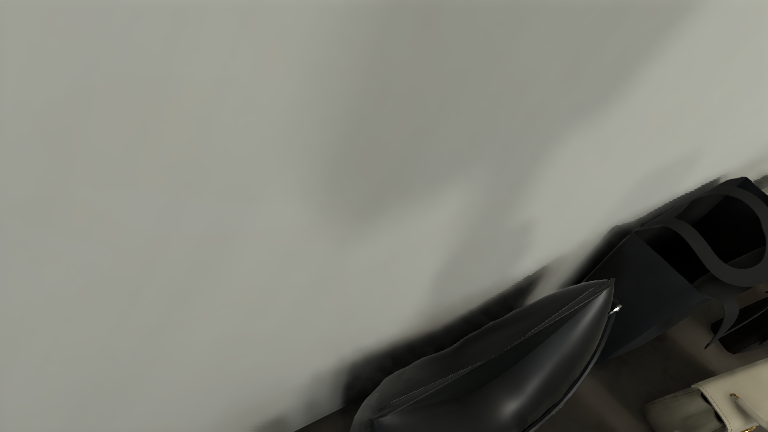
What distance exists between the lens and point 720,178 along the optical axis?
704 mm

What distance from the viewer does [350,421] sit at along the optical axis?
65.0 centimetres

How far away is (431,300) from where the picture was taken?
49.0 centimetres

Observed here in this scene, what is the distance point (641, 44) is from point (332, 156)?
240mm

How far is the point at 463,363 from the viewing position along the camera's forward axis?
564 millimetres

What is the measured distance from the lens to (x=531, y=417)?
557 mm

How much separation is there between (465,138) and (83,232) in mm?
225

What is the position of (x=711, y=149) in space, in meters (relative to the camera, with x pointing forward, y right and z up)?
(0.558, 0.444, 0.090)

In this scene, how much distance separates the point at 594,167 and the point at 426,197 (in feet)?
0.702

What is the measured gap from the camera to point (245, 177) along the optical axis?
0.217m

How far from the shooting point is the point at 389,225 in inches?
12.59

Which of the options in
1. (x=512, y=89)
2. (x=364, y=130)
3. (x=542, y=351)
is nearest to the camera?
(x=364, y=130)

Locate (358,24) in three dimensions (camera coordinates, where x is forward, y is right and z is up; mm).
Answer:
(182, -11, 85)

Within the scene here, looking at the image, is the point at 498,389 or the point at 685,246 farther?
the point at 685,246

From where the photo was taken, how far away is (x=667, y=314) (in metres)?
0.574

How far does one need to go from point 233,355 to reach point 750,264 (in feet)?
2.389

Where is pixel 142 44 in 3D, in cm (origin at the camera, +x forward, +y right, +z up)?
(14.9, -8.7, 6.2)

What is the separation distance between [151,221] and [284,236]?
0.081 m

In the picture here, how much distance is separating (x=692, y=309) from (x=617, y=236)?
19.1 centimetres

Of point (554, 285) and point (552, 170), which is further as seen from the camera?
point (554, 285)

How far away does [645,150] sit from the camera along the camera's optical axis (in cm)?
45.0

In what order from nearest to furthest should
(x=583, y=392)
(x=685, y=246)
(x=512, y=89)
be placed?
(x=512, y=89) → (x=583, y=392) → (x=685, y=246)
